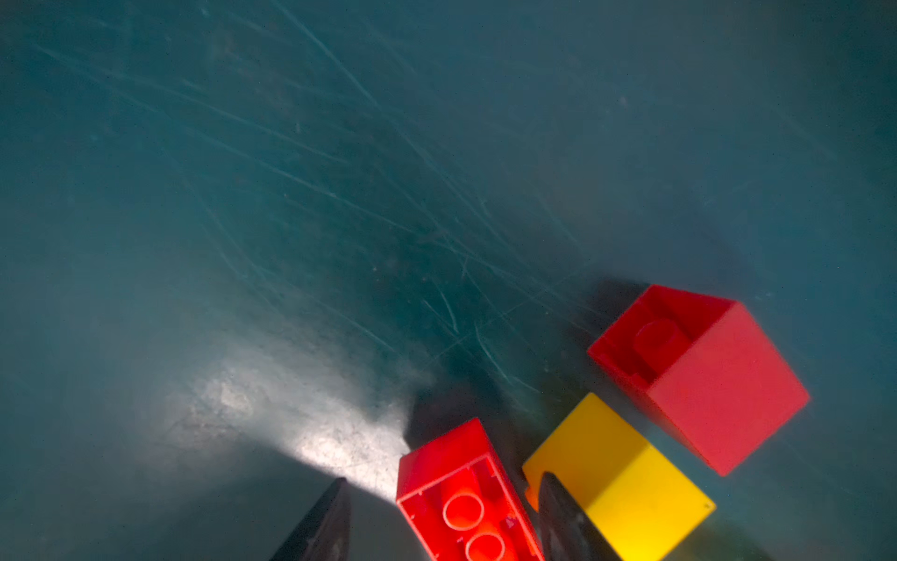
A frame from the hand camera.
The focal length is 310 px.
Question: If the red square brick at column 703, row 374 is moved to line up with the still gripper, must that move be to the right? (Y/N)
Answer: N

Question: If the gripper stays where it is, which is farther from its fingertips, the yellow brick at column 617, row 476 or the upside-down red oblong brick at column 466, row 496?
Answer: The yellow brick

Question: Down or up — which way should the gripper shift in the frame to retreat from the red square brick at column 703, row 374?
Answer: Down

